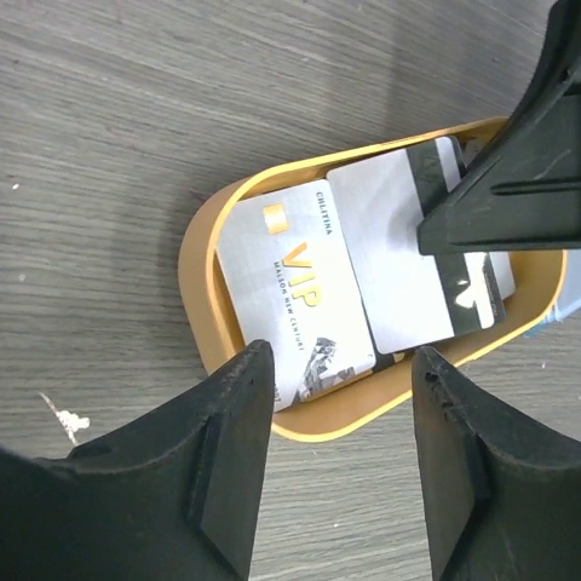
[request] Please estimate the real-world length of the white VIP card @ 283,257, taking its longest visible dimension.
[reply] It's about 85 millimetres long.
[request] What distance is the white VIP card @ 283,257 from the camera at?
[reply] 210 millimetres from the camera.
